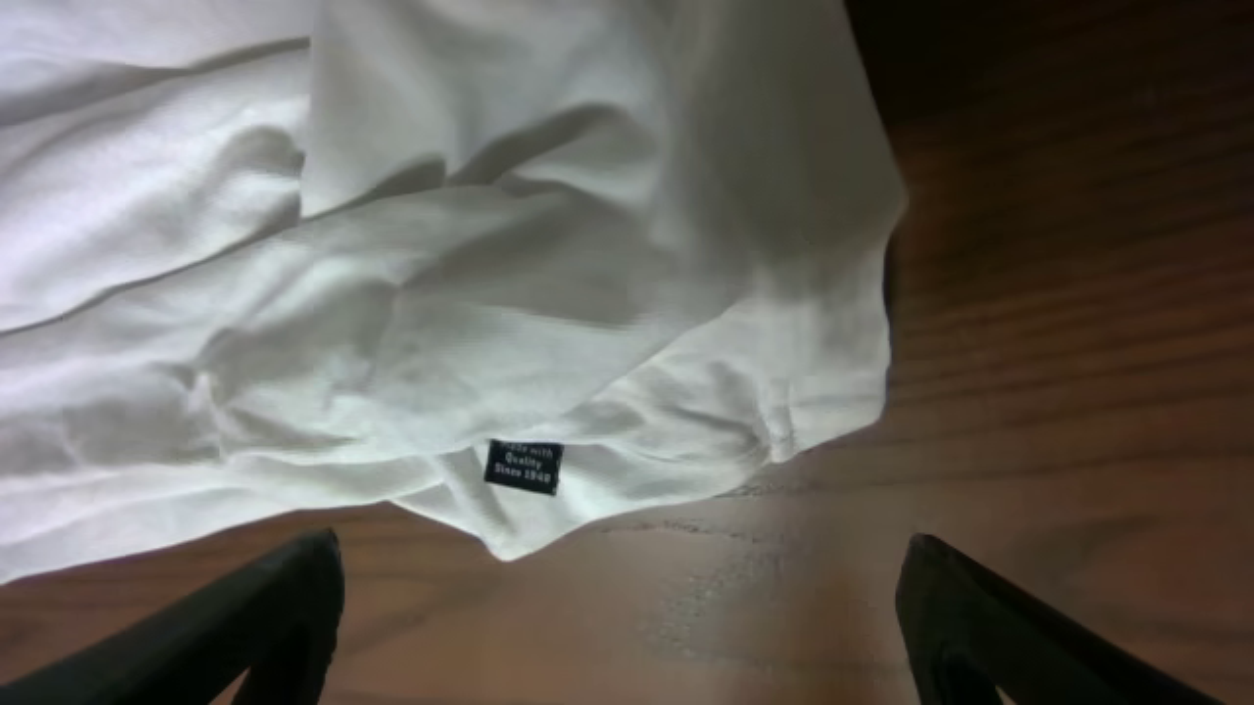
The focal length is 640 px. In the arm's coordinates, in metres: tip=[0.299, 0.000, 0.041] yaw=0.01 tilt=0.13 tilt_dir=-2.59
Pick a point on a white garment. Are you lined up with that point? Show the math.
White garment: pixel (412, 228)
Spot straight below the gripper: (641, 442)
Error right in the picture ~ -0.040 m
Error up in the picture ~ 0.041 m
Picture right, in the arm's axes = (cos(yaw), sin(yaw)) = (cos(0.01), sin(0.01)) = (1.000, 0.010)
Picture up, in the arm's axes = (-sin(yaw), cos(yaw)) = (-0.010, 1.000)
Move = error right * picture right + error up * picture up = -0.040 * (1.000, 0.010) + 0.041 * (-0.010, 1.000) = (-0.040, 0.041) m
New position = tip + move = (0.299, 0.000) + (-0.040, 0.041) = (0.259, 0.041) m
Length of the move = sqrt((-0.040)**2 + 0.041**2) = 0.057 m
Lined up (within 0.02 m)? 0.057 >= 0.02, so no
